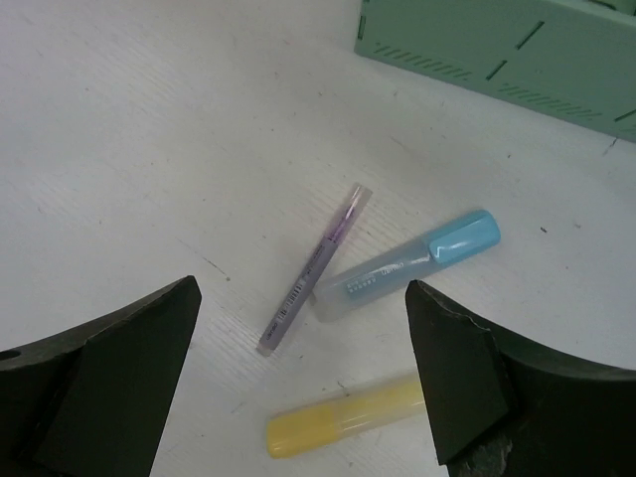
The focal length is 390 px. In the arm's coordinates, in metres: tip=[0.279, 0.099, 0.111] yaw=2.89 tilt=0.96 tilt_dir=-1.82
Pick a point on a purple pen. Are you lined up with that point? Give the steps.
Purple pen: pixel (314, 270)
Where the gripper would land, going straight down: (309, 282)
Offset right in the picture ≈ 0.003 m
Offset up in the picture ≈ 0.007 m
Picture right, in the arm's axes = (cos(yaw), sin(yaw)) = (cos(2.89), sin(2.89)) = (-0.969, 0.249)
Picture up, in the arm's axes = (-sin(yaw), cos(yaw)) = (-0.249, -0.969)
Move = offset right · picture right + offset up · picture up = 0.003 · (-0.969, 0.249) + 0.007 · (-0.249, -0.969) = (-0.005, -0.006) m
Goal = tip + move = (0.279, 0.099) + (-0.005, -0.006) = (0.274, 0.093) m
Length of the move = √((-0.005)² + (-0.006)²) = 0.008 m
Lined up (within 0.02 m)? 0.008 < 0.02, so yes
